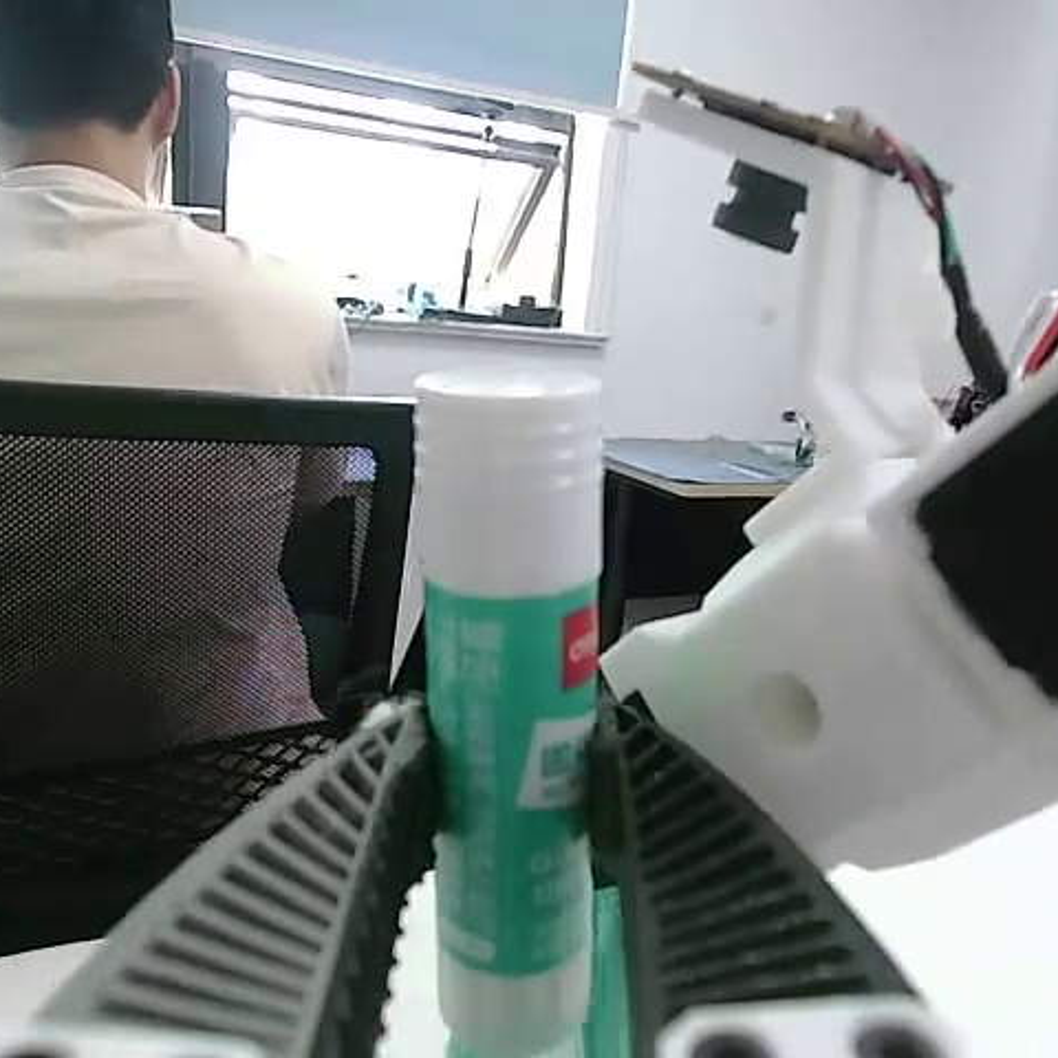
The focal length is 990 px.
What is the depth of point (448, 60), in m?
2.67
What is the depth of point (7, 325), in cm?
67.7
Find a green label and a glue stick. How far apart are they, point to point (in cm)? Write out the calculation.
Green label: pixel (510, 660), depth ≈ 11.1 cm
Glue stick: pixel (505, 441), depth ≈ 10.6 cm
Gap in the image plane ≈ 2.4 cm
Depth gap = 11.1 − 10.6 = 0.5 cm
Total distance = √(gap in the image plane² + depth gap²) = √(2.4² + 0.5²) = 2.5 cm
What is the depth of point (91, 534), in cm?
62.9
